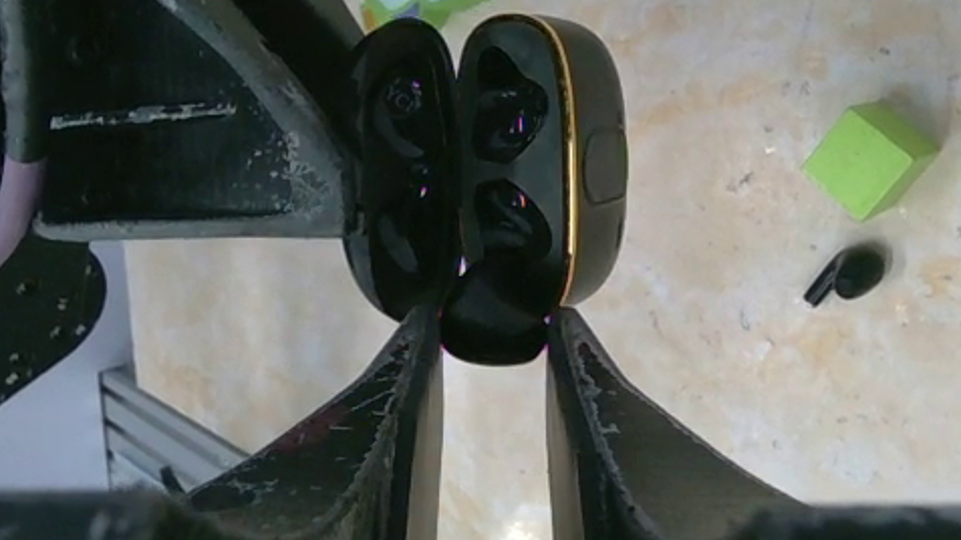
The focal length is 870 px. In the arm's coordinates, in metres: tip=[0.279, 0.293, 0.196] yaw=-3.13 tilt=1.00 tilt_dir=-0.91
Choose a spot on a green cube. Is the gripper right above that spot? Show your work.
Green cube: pixel (875, 154)
Spot straight below the gripper: (499, 321)
Gap right in the picture ≈ 0.005 m
Gap up in the picture ≈ 0.021 m
Picture right, in the arm's axes = (cos(yaw), sin(yaw)) = (cos(-3.13), sin(-3.13)) = (-1.000, -0.012)
Picture up, in the arm's axes = (-sin(yaw), cos(yaw)) = (0.012, -1.000)
Move = gap right × picture right + gap up × picture up = 0.005 × (-1.000, -0.012) + 0.021 × (0.012, -1.000) = (-0.005, -0.021) m
Goal = tip + move = (0.279, 0.293) + (-0.005, -0.021) = (0.274, 0.272) m
Length of the move = √((-0.005)² + (-0.021)²) = 0.022 m
Lined up (within 0.02 m)? 0.022 ≥ 0.02, so no
